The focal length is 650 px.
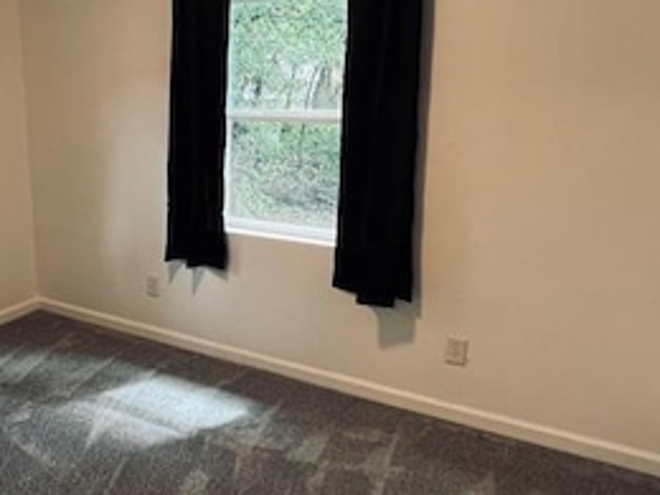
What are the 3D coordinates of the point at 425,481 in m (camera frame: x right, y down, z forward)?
(0.30, 0.86, 2.59)

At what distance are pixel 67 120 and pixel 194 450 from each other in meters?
2.02

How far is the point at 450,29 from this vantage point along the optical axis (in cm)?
272

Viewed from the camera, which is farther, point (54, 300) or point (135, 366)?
point (54, 300)

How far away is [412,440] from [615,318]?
0.87 m

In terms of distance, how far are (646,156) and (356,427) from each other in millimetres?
1458

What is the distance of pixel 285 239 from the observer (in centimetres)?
318

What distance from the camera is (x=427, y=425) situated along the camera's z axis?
301cm

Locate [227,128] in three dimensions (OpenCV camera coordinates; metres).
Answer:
(-0.53, -0.58, 3.16)

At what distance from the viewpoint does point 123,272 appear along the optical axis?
359 cm

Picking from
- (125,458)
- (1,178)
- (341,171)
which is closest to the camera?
(125,458)

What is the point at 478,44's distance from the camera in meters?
2.70

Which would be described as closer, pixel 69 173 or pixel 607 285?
pixel 607 285

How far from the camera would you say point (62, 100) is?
3.46m

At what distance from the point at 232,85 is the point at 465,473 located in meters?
1.96

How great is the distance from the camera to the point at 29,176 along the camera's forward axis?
3664 millimetres

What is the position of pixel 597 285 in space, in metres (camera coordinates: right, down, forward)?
(0.91, 0.14, 2.75)

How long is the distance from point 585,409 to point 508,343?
0.35m

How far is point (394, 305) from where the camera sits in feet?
9.89

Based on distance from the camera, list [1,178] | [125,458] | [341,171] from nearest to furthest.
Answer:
[125,458], [341,171], [1,178]

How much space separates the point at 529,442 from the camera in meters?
2.96

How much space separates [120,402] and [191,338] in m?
0.69

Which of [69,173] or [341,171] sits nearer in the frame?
[341,171]
